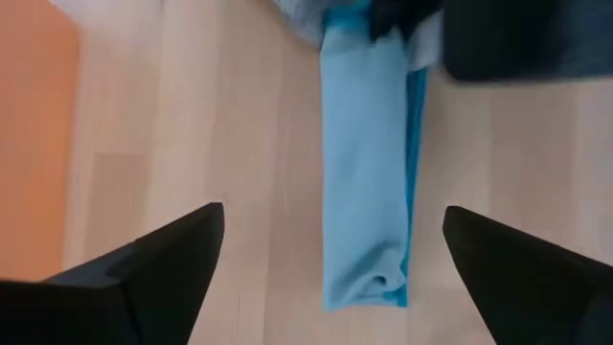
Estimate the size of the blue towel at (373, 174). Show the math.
True span ≈ 16.6 cm
Endpoints: (372, 43), (375, 304)
Span in pixels = √((375 − 372)² + (304 − 43)²) = 261 px
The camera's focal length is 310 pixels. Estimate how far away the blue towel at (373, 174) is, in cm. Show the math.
Distance = focal length × true span ÷ span in pixels = 310 × 16.6 ÷ 261 = 19.7 cm
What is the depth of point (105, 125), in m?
0.245
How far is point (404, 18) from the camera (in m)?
0.188
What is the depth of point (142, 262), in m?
0.066
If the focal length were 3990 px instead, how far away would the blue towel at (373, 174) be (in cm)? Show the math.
Distance = focal length × true span ÷ span in pixels = 3990 × 16.6 ÷ 261 = 253.8 cm
